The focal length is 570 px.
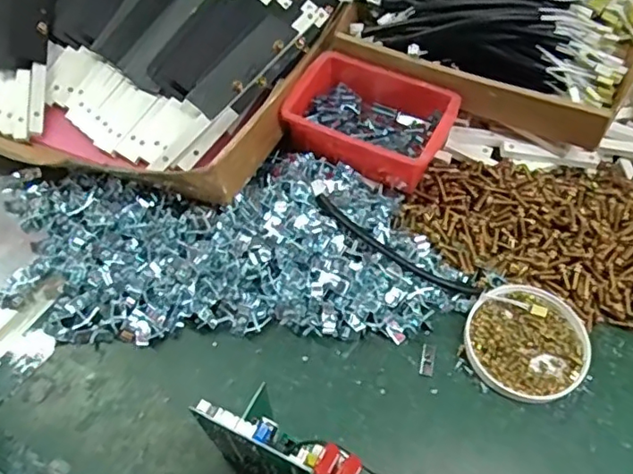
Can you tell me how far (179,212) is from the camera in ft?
1.73

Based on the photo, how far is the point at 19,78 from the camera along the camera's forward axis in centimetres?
60.7

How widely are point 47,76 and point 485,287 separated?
49.5cm

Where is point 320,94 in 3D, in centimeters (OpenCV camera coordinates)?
(0.4, -14.1, 57.1)

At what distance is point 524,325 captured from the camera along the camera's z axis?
0.47 meters

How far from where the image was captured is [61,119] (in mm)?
602

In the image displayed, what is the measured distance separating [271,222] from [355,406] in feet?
0.55

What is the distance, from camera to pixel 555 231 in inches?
19.74

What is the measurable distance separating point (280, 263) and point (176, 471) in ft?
0.59

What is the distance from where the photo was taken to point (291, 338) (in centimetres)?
47.3

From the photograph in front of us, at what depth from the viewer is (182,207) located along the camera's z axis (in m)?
0.54

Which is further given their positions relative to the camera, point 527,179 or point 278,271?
point 527,179

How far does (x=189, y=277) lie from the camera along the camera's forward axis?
48.1cm

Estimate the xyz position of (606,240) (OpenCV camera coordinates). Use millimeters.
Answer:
(253, 3, 492)

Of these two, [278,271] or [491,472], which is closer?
[491,472]

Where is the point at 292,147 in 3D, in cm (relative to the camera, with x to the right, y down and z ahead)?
(-2.3, -8.9, 57.0)

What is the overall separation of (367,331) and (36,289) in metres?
0.29

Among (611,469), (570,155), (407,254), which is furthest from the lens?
(570,155)

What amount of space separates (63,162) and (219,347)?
22.9 centimetres

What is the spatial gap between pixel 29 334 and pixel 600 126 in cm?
51.5

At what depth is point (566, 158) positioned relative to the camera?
550 mm

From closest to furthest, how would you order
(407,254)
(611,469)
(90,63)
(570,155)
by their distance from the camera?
(611,469) → (407,254) → (570,155) → (90,63)
